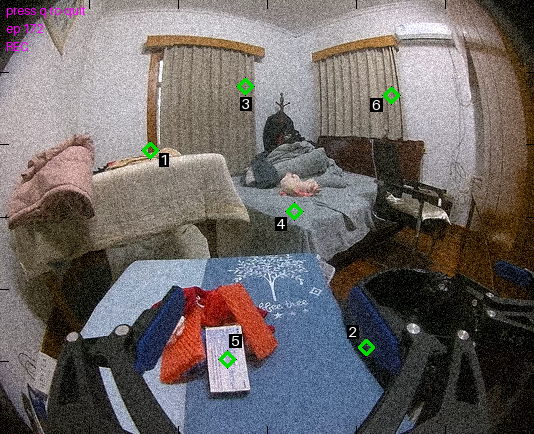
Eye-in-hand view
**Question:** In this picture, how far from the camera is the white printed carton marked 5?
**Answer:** 9.5 inches

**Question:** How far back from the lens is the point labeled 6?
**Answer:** 73.4 inches

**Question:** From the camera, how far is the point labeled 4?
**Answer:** 43.8 inches

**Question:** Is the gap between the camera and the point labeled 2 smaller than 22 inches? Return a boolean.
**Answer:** true

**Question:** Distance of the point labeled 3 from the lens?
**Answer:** 100.3 inches

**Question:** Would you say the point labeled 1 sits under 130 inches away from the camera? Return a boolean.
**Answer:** true

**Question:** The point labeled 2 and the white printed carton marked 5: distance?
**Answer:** 8.7 inches

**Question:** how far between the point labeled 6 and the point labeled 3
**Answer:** 82.9 inches

